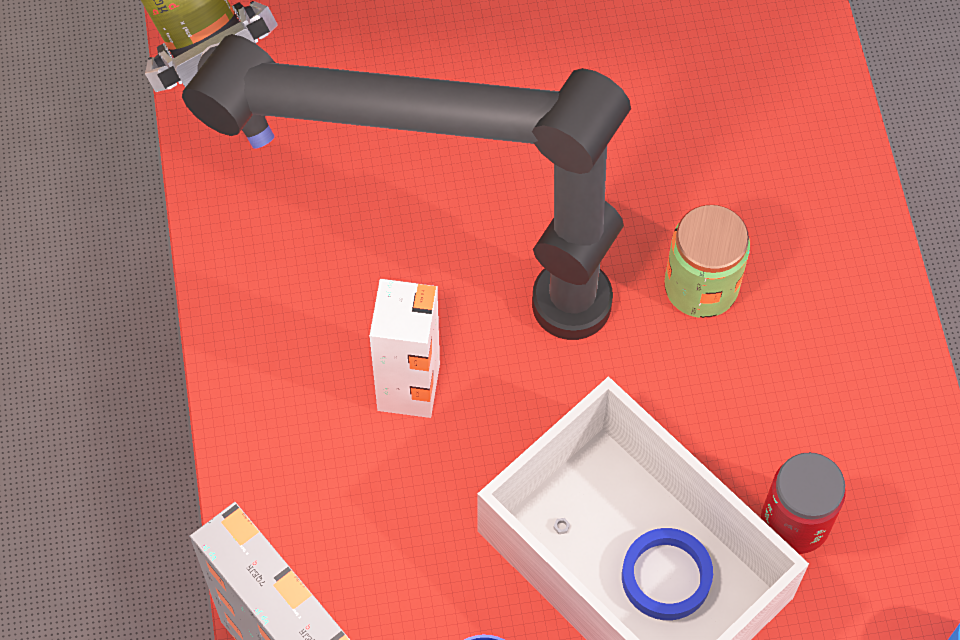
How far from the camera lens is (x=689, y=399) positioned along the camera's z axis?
240.8 centimetres

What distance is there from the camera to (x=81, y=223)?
136.95 inches

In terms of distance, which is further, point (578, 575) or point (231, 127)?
point (578, 575)

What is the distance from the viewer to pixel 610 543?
2.329 metres

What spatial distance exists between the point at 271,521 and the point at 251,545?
31.5 cm

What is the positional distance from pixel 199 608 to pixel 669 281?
3.675ft

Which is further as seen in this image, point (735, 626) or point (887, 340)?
point (887, 340)

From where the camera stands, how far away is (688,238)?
7.714 feet

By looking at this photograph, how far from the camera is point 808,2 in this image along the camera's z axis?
2.645 meters

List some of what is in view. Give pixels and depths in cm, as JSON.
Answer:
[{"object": "box", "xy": [405, 347], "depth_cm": 222.7}]

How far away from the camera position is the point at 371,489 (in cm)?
235.8

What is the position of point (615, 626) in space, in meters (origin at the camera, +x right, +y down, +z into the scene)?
(0.142, 0.321, 2.166)

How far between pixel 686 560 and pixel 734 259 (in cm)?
34.4

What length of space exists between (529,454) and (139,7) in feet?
5.612

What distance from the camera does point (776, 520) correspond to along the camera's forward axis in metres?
2.269

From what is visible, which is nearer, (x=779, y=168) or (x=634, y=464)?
(x=634, y=464)

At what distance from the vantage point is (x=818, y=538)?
2.285 metres

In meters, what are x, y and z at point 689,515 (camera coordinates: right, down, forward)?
(0.237, 0.222, 2.343)
